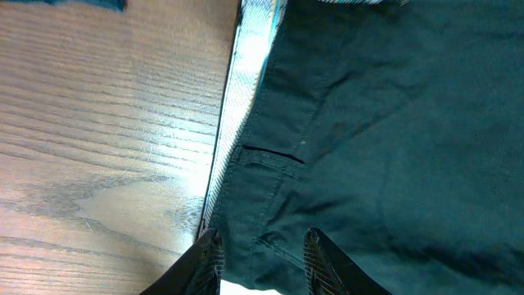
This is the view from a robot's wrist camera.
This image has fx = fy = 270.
How far does the arm still need to advance before the fingertips are even with the dark cloth at [377, 158]?
Approx. 10.2 centimeters.

Which way must you shift to be aligned with the dark cloth at [377, 158]: left or right?
Right.

